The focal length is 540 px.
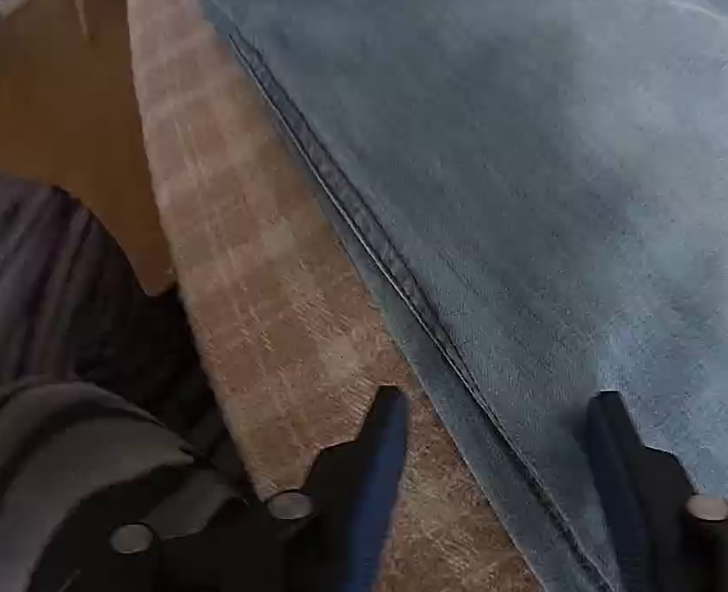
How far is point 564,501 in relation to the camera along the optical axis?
111 mm

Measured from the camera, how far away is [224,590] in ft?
0.21

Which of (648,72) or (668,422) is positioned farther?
(648,72)

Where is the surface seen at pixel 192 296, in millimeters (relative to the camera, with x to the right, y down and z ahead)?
(-55, 1, 168)

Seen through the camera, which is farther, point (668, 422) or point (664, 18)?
point (664, 18)

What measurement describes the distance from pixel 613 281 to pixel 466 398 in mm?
47

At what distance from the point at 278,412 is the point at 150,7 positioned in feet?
0.83

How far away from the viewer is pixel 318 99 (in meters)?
0.18

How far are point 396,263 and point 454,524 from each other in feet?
0.23

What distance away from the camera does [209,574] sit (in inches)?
2.81

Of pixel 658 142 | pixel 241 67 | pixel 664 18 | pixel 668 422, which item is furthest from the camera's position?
pixel 241 67

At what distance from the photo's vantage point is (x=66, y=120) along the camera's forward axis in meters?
0.95

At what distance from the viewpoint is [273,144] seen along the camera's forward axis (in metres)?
0.19

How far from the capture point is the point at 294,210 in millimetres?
171

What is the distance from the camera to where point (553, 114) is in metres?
0.15

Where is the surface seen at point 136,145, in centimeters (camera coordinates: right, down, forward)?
(-39.4, -24.0, 83.4)

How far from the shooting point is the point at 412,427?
0.13 m

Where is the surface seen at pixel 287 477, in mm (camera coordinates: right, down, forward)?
(-21, 47, 136)

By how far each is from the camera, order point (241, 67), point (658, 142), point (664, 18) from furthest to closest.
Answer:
point (241, 67)
point (664, 18)
point (658, 142)

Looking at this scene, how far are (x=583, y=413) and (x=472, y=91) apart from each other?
0.351ft

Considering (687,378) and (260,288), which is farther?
(260,288)

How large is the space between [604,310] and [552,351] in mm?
16
